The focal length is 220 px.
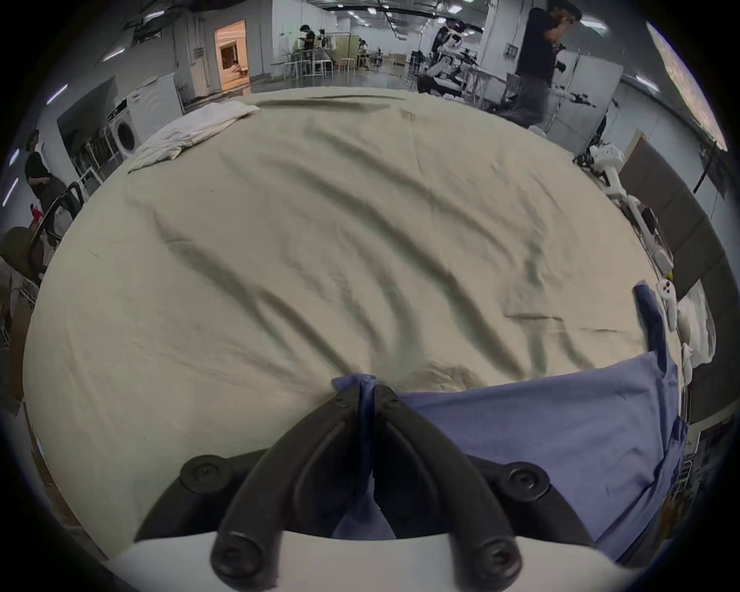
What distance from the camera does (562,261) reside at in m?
0.16

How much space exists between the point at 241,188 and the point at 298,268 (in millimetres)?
116

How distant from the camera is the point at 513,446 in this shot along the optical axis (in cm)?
8.2

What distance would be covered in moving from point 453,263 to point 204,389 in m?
0.17

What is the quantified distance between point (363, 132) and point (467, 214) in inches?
7.27

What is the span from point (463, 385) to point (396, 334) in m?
0.04

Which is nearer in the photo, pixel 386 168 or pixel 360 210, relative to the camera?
pixel 360 210

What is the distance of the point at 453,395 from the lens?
10.0 centimetres

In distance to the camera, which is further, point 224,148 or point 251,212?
point 224,148

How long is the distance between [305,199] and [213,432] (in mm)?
166

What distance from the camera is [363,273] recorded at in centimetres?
12.7

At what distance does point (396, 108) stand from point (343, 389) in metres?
0.47

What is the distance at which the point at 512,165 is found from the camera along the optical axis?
0.25 m

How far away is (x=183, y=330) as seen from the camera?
99 mm

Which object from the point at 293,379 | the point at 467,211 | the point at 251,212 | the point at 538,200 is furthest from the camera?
the point at 538,200

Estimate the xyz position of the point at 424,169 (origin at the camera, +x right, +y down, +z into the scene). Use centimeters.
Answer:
(5.5, -13.0, 19.4)

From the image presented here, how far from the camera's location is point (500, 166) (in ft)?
0.77

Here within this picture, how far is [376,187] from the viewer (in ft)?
0.55

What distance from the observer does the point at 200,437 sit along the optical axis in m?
0.07

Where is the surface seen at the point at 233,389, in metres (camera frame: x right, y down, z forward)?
(-0.068, 0.046, 0.089)

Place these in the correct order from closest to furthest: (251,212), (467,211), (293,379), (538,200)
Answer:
1. (293,379)
2. (251,212)
3. (467,211)
4. (538,200)

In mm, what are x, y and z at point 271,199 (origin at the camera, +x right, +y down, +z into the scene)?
(-80, -79, 154)

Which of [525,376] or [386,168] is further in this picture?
[386,168]
